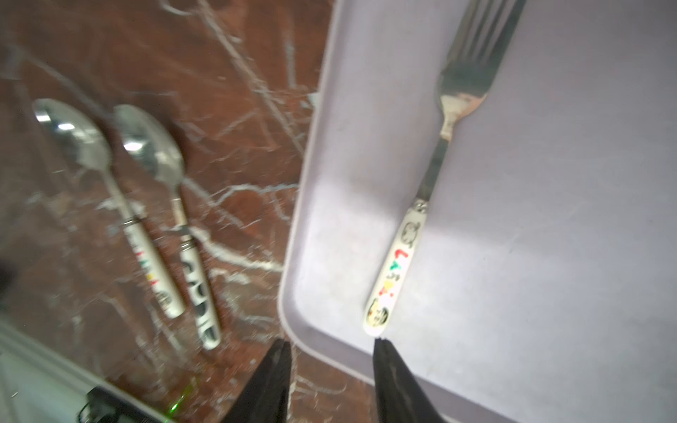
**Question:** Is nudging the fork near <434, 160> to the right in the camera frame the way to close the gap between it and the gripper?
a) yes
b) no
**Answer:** b) no

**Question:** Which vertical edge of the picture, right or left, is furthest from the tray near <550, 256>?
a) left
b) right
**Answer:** a) left

